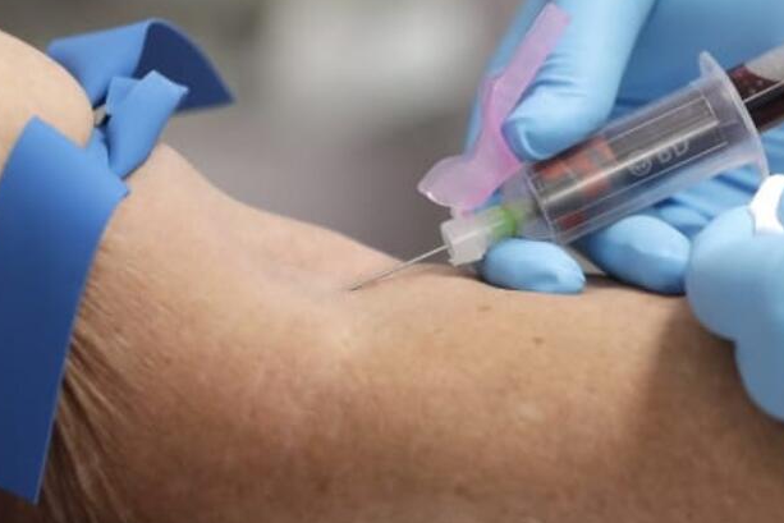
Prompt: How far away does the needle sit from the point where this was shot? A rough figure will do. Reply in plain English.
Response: Estimated at 46 centimetres.

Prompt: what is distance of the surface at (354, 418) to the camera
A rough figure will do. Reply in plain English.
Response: It's 42 centimetres away.

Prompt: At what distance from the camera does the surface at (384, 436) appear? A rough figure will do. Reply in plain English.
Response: About 42 centimetres from the camera.

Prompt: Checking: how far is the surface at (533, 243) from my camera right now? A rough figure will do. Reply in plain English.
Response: About 45 centimetres from the camera.

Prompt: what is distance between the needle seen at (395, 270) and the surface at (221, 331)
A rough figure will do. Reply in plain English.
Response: I get 4 centimetres.

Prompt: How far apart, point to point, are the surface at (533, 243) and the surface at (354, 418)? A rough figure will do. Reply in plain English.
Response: Looks like 5 centimetres.

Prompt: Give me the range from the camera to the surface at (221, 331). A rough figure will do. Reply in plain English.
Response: I'd say 43 centimetres.

